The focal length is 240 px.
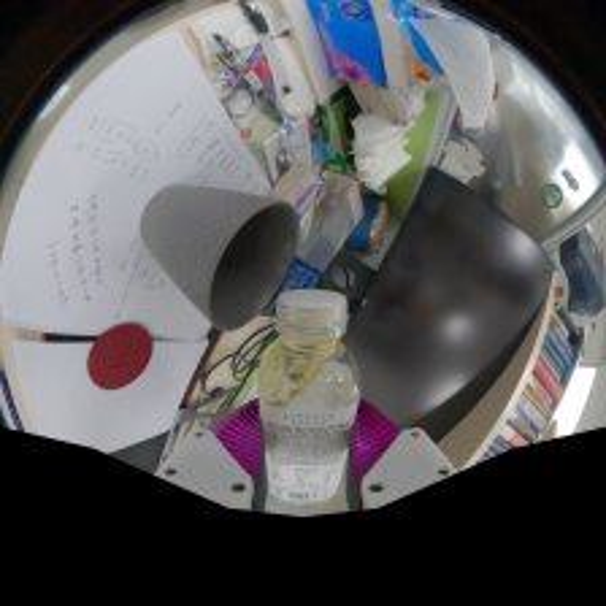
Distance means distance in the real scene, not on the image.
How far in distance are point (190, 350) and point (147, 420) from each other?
0.14 metres

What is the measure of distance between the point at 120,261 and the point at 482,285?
47.8 centimetres

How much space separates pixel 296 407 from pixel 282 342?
31mm

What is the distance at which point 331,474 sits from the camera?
0.12 meters

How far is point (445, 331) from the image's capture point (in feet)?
1.17

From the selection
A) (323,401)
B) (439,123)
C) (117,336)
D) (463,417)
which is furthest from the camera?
(463,417)

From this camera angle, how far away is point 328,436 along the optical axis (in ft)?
0.34

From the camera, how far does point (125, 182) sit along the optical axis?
10.7 centimetres

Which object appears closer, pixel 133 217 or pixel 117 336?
pixel 133 217

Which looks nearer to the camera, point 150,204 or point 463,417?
point 150,204

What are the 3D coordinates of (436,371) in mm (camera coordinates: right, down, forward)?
(244, 130, 372)

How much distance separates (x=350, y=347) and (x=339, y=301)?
0.35 metres

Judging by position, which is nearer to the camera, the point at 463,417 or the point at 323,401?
the point at 323,401

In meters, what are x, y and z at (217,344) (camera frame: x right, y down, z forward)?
(-0.141, 0.070, 0.363)

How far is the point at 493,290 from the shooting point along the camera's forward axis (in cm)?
30.6

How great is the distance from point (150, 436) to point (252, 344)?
0.30 metres

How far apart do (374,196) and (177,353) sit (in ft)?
1.57

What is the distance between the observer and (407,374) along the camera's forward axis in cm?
39.6

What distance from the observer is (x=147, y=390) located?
237mm

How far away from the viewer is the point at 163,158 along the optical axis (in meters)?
0.12

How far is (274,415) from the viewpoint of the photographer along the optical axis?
0.337 ft

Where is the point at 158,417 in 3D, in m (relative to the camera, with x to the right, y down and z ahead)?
(-0.230, 0.183, 0.284)

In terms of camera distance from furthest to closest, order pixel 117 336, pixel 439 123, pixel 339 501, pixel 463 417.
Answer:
pixel 339 501 → pixel 463 417 → pixel 439 123 → pixel 117 336
